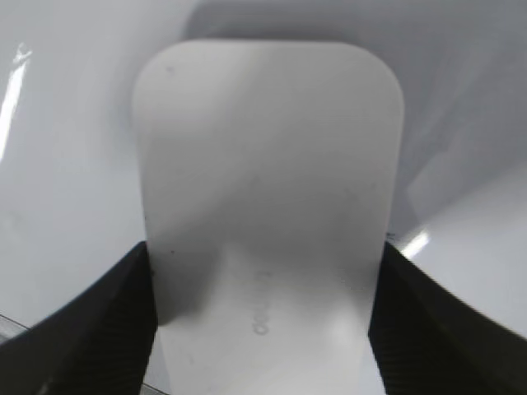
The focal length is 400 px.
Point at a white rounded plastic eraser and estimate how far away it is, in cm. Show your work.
Position in the image: (269, 139)
Opposite edges: (146, 217), (388, 217)
Apparent span = 388 - 146 = 242 px
Real span ~ 6.2 cm
Distance from the camera = focal length * real span / apparent span = 400 * 6.2 / 242 = 10.2 cm
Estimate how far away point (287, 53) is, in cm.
9.0
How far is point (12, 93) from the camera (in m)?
0.15
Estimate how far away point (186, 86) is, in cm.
9.2
